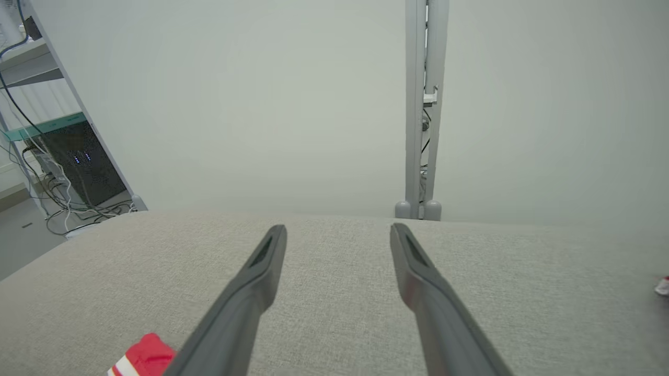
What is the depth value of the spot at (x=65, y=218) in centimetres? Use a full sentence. The camera depth at the spot at (x=65, y=218) is 133.2 centimetres.
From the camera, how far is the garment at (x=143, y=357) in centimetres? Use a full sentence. The range from the camera to the garment at (x=143, y=357) is 20.1 centimetres.
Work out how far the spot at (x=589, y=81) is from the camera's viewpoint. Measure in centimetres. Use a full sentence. Looking through the camera, the spot at (x=589, y=81) is about 41.6 centimetres away.
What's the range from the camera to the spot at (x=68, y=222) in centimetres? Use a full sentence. The depth of the spot at (x=68, y=222) is 132.4 centimetres.
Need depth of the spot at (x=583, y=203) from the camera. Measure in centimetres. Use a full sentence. From where the picture was taken, the spot at (x=583, y=203) is about 50.9 centimetres away.
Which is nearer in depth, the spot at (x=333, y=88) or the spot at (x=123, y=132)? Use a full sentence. The spot at (x=333, y=88) and the spot at (x=123, y=132) differ in depth, and the closer of them is the spot at (x=333, y=88).
